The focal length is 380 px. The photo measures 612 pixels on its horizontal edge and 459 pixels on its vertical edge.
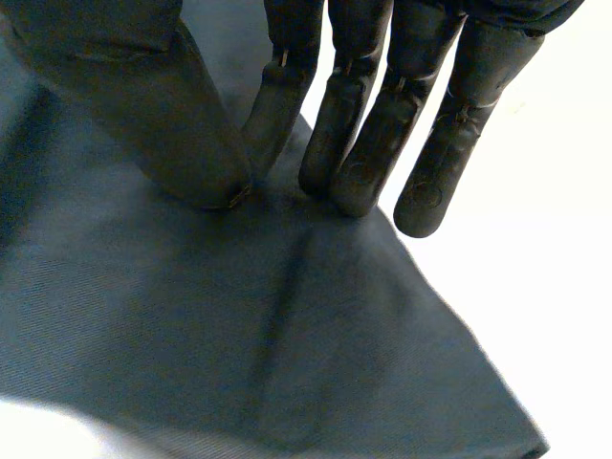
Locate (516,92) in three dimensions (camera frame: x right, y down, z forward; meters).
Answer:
(0.323, -0.202, 0.563)

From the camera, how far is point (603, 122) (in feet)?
1.709

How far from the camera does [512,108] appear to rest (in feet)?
1.880

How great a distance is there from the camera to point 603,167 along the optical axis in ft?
1.758

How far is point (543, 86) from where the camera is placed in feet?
1.782

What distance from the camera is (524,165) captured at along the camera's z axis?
0.589 m

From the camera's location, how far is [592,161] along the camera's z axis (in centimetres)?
54.1

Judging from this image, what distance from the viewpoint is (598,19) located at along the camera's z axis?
19.33 inches

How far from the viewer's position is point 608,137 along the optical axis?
0.523 m

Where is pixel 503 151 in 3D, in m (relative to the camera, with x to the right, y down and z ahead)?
(0.320, -0.120, 0.598)

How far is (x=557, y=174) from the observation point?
569 millimetres

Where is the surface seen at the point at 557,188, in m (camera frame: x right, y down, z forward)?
(0.390, -0.058, 0.573)
